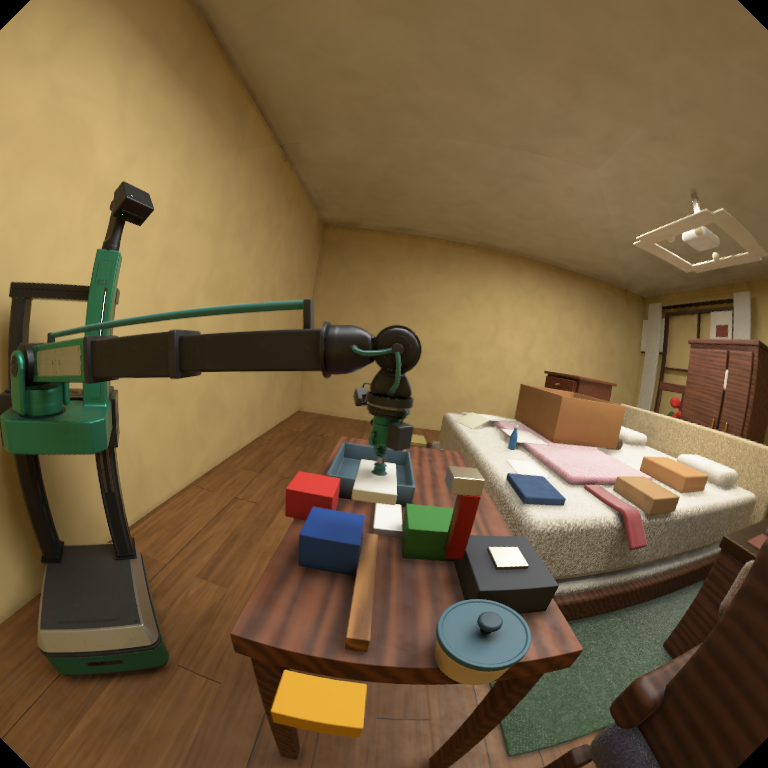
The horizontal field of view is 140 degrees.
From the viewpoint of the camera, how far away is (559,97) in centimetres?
122.6

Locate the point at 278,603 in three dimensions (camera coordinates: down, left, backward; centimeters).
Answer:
(31.9, 15.3, -36.2)

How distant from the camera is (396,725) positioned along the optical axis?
23.10 inches

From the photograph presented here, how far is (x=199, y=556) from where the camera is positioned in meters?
1.27

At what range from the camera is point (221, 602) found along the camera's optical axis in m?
1.02

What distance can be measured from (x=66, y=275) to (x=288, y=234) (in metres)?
2.79

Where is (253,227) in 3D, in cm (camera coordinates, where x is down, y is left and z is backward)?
(-138.3, 115.3, -238.0)

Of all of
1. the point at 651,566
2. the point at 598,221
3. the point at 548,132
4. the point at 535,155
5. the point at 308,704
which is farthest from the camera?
the point at 598,221

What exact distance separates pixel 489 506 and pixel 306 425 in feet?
11.91

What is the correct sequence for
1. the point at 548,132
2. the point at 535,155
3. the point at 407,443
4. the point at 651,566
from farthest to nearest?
the point at 535,155
the point at 548,132
the point at 651,566
the point at 407,443

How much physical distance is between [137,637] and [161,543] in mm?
851

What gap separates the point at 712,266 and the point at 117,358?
12.698ft

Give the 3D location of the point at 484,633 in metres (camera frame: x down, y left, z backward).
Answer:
(0.303, -0.122, -0.284)

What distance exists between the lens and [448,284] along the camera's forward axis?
15.343ft

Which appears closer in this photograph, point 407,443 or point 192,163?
point 407,443

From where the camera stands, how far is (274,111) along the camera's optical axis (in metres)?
1.80

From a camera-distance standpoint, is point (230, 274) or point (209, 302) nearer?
point (209, 302)

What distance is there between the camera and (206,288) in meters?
1.91

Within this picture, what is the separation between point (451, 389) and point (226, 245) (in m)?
3.79

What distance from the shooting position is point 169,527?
4.624 ft

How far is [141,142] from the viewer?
34.80 inches

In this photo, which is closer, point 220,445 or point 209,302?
point 209,302

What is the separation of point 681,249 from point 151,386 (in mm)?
5417
